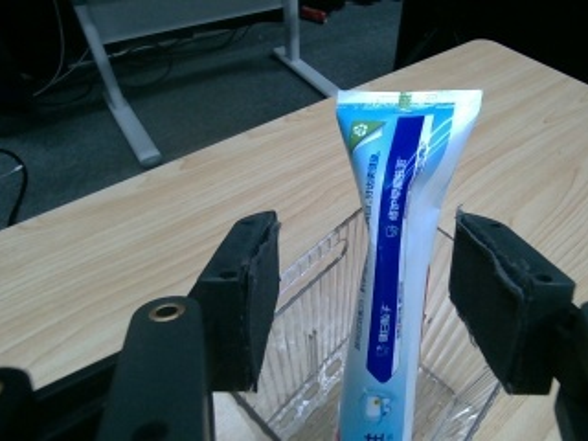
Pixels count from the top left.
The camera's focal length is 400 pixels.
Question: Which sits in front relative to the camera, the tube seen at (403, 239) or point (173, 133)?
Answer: The tube seen at (403, 239).

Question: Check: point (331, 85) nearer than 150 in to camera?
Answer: Yes.

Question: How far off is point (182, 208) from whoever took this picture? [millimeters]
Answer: Approximately 341 mm.

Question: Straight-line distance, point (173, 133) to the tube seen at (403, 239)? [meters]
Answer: Approximately 1.394 m.

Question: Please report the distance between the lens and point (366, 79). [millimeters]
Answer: Approximately 1679 mm.

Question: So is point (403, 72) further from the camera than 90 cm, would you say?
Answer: No.

